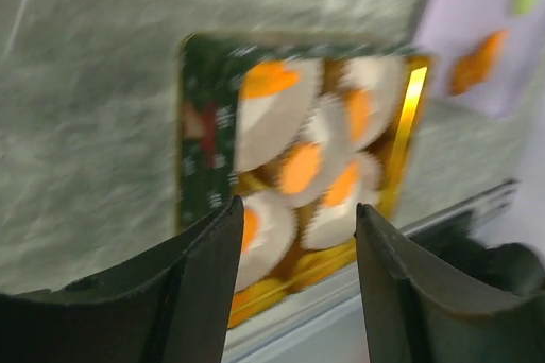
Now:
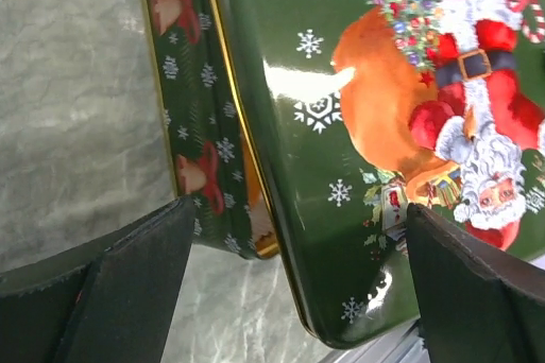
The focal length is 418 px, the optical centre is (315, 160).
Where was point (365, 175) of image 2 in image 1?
moved
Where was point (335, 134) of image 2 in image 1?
moved
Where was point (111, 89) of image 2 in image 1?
out of view
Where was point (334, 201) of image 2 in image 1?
moved
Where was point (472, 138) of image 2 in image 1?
moved
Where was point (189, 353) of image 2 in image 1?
hidden
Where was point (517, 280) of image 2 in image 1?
on the gripper
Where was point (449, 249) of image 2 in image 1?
on the gripper
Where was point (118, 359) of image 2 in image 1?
on the gripper
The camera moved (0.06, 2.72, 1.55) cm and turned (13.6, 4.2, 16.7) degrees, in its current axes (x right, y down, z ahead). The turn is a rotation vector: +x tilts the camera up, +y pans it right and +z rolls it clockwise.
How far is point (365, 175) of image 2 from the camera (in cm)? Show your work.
In image 1: it moved, so can't triangulate
Depth by eye ≈ 14.2 cm
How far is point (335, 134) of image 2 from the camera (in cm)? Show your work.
In image 1: it moved, so can't triangulate
Depth by eye ≈ 13.8 cm
